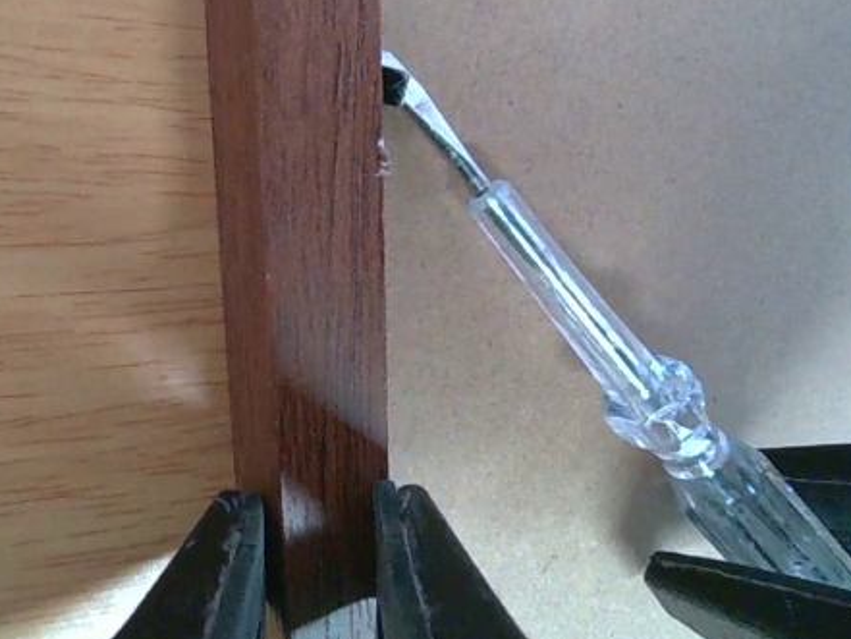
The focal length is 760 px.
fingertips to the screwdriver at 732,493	0.061 meters.
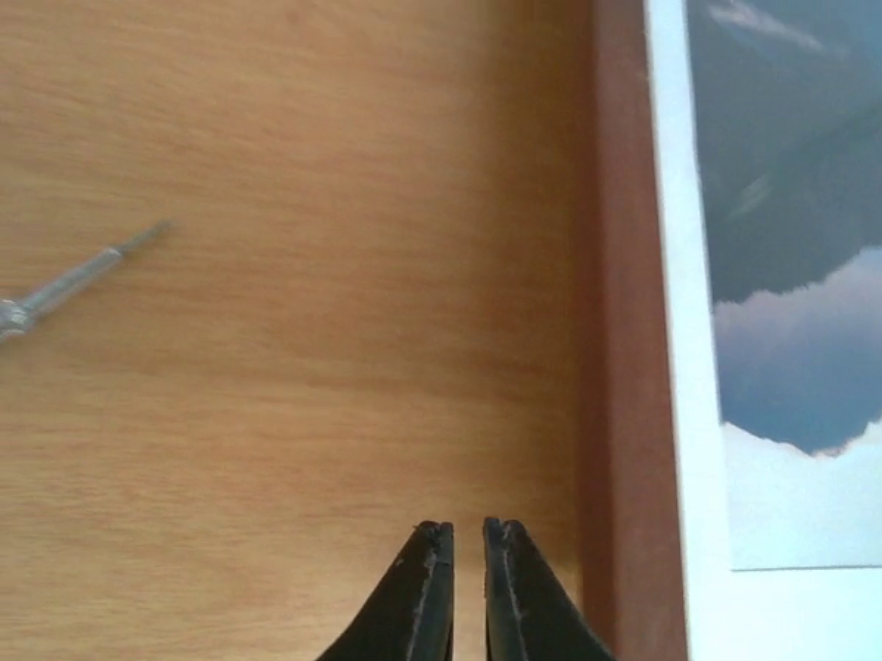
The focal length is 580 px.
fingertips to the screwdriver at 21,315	0.199 meters.
